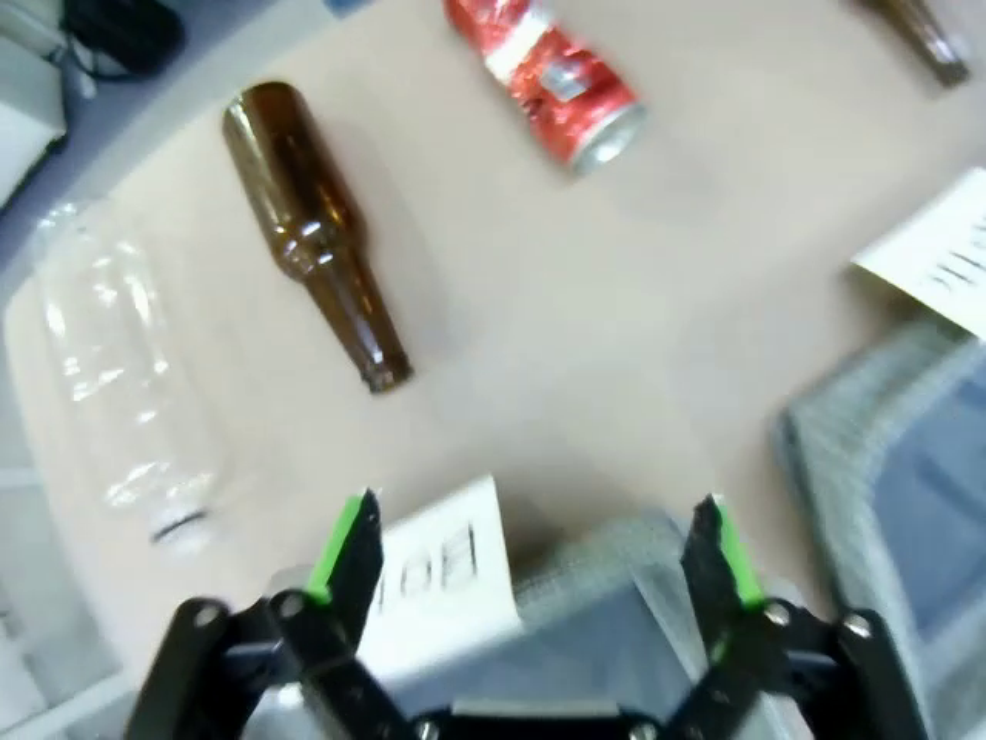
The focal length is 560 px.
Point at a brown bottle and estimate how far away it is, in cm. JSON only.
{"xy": [313, 227], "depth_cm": 26.7}
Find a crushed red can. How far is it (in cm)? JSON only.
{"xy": [583, 111], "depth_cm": 24.6}
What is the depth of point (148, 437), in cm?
32.8
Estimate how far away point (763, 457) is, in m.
0.276
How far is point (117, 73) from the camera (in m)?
1.415
